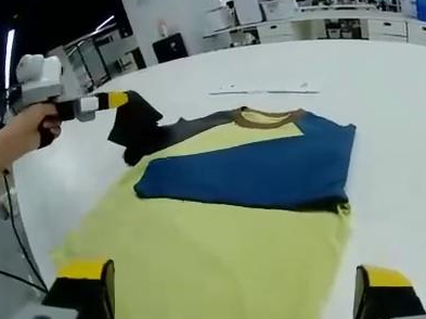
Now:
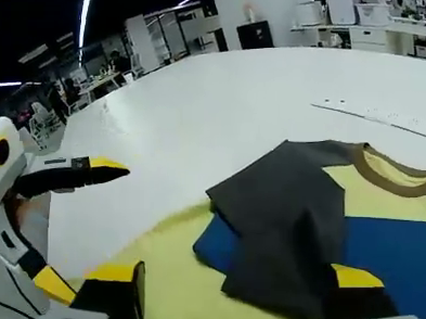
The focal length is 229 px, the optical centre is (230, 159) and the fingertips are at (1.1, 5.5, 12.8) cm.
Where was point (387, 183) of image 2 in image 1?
[257, 125]
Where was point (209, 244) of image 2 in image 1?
[144, 185]
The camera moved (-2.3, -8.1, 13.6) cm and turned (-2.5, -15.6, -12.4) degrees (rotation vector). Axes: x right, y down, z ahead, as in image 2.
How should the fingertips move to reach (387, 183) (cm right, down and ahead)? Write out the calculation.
Same point in image 1: (257, 125)
Lens distortion: too large to triangulate
Depth by eye ≈ 22.3 cm
Right of the camera ≈ 18.4 cm
Down from the camera ≈ 2.9 cm
Offset = (right, down, depth) - fingertips = (18.4, 2.9, 22.3) - (1.1, 5.5, 12.8) = (17.3, -2.6, 9.5) cm
If I closed now, would that point be between the fingertips? no
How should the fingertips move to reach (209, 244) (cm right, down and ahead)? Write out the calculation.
Same point in image 1: (144, 185)
Lens distortion: small
Corrected for the turn = (144, 185) rotated by (2.5, 15.6, 12.4) degrees = (207, 162)
Shift in y = 162 - 244 = -82 px
Pixels from centre = 162 - 159 = 3 px
Depth = (focal length × move down - pixels from centre × move ahead) / shift = (229 × (-8.1) - 3 × 13.6) / (-82) = (-1854.9 - 40.8) / (-82) = -1895.7 / (-82) = 23.1 cm
Right of the camera ≈ -2.2 cm
Down from the camera ≈ 9.0 cm
Offset = (right, down, depth) - fingertips = (-2.2, 9.0, 23.1) - (1.1, 5.5, 12.8) = (-3.3, 3.5, 10.3) cm
If I closed now, would that point be between the fingertips? no
